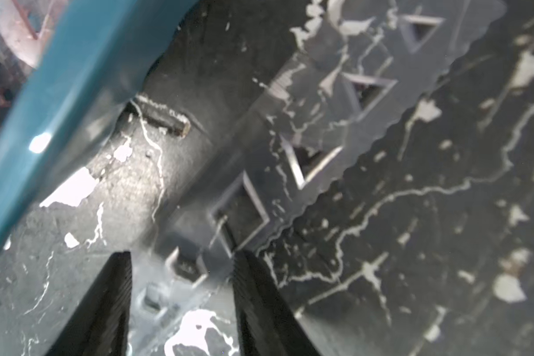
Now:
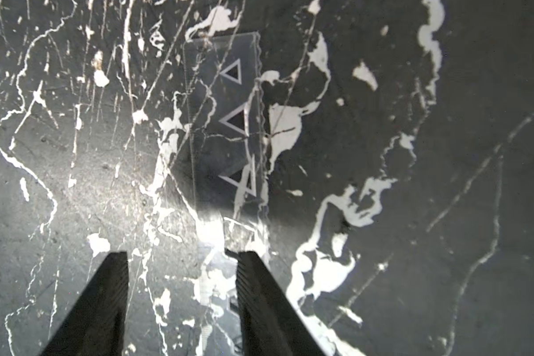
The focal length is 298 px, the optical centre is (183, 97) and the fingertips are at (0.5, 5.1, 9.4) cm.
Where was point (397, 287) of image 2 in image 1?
out of view
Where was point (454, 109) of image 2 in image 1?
out of view
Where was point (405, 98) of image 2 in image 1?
out of view
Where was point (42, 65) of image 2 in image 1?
[396, 233]
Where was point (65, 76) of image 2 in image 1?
[437, 262]
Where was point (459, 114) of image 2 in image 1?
out of view
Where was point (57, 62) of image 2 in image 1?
[429, 238]
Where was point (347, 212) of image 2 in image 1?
out of view
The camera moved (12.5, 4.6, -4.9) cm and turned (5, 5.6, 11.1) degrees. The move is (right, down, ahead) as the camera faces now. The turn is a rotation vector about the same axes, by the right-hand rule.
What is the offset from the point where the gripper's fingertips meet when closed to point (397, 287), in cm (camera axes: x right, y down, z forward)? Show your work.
In image 1: out of view, so can't triangulate
Estimated depth ≈ 12.4 cm
Right of the camera ≈ 9.0 cm
Down from the camera ≈ 7.4 cm
From the fingertips = (right, down, depth) − fingertips = (9.0, 7.4, 12.4) − (0.5, 5.1, 9.4) = (8.5, 2.3, 3.0) cm
Would the fingertips close on that exact spot? no
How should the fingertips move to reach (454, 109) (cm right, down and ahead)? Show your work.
In image 1: out of view, so can't triangulate
Estimated depth ≈ 11.3 cm
Right of the camera = (x − centre x) × depth ÷ focal length = (454 − 183) × 11.3 ÷ 298 = 10.3 cm
Down from the camera = (y − centre y) × depth ÷ focal length = (109 − 97) × 11.3 ÷ 298 = 0.5 cm
From the fingertips = (right, down, depth) − fingertips = (10.3, 0.5, 11.3) − (0.5, 5.1, 9.4) = (9.8, -4.6, 1.9) cm
Would the fingertips close on that exact spot? no
